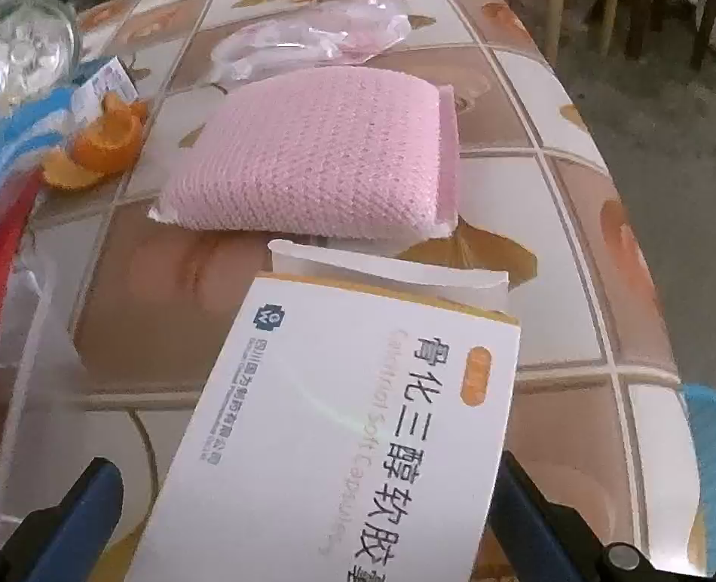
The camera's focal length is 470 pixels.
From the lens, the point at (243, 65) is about 204mm away.
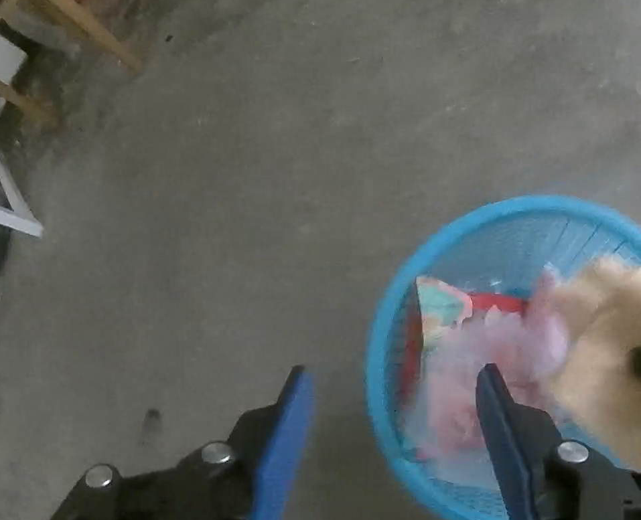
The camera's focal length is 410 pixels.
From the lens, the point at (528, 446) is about 78mm away.
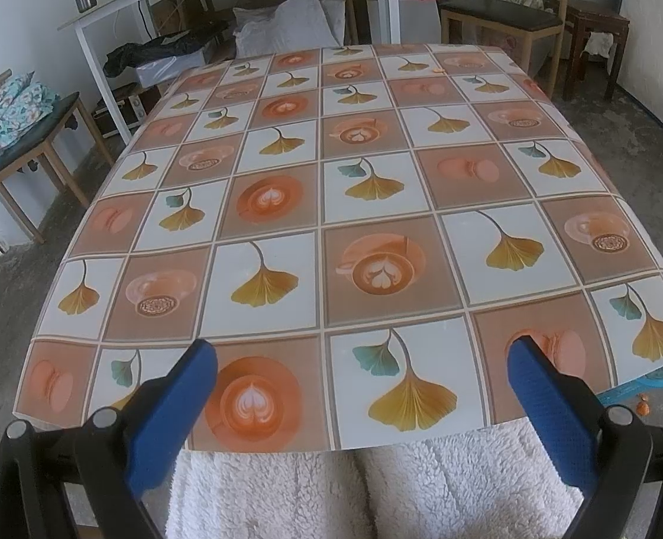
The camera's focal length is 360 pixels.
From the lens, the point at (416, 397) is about 208mm away.
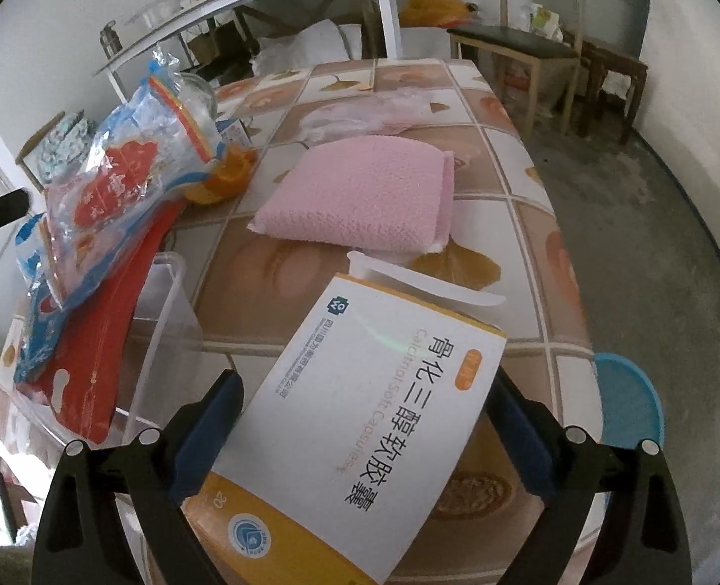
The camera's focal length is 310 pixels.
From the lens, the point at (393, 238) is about 142mm away.
